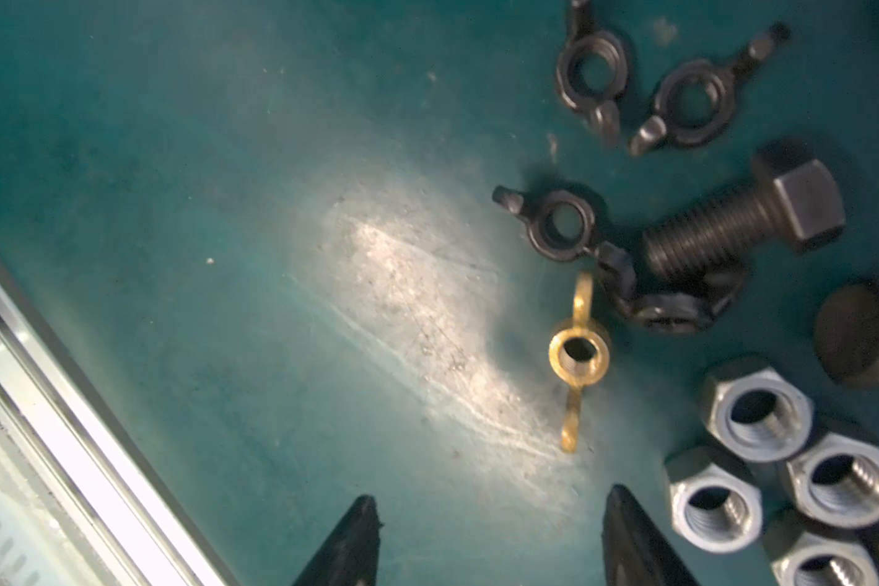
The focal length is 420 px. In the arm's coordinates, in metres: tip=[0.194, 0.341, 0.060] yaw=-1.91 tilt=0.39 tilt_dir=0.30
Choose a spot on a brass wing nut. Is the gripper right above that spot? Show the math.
Brass wing nut: at (577, 354)
Where the gripper would land: (521, 435)
Error right in the image ≈ 0.017 m
Error up in the image ≈ 0.029 m
Image right, in the arm's axes = (cos(yaw), sin(yaw)) = (cos(-1.91), sin(-1.91)) = (-0.333, -0.943)
Image up, in the arm's axes = (-sin(yaw), cos(yaw)) = (0.943, -0.333)
Move = error right × image right + error up × image up = 0.017 × (-0.333, -0.943) + 0.029 × (0.943, -0.333) = (0.022, -0.026) m
Target = tip + move = (0.194, 0.341) + (0.022, -0.026) = (0.216, 0.315) m
Length of the move = √(0.022² + (-0.026)²) = 0.034 m
Lined up (within 0.02 m)? 0.034 ≥ 0.02, so no
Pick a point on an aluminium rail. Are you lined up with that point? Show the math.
Aluminium rail: at (74, 438)
Where the gripper would land: (521, 435)
Error right in the image ≈ -0.211 m
Error up in the image ≈ -0.028 m
Image right, in the arm's axes = (cos(yaw), sin(yaw)) = (cos(-1.91), sin(-1.91)) = (-0.333, -0.943)
Image up, in the arm's axes = (-sin(yaw), cos(yaw)) = (0.943, -0.333)
Move = error right × image right + error up × image up = -0.211 × (-0.333, -0.943) + (-0.028) × (0.943, -0.333) = (0.044, 0.208) m
Target = tip + move = (0.194, 0.341) + (0.044, 0.208) = (0.238, 0.549) m
Length of the move = √(0.044² + 0.208²) = 0.213 m
Lined up (within 0.02 m)? 0.213 ≥ 0.02, so no
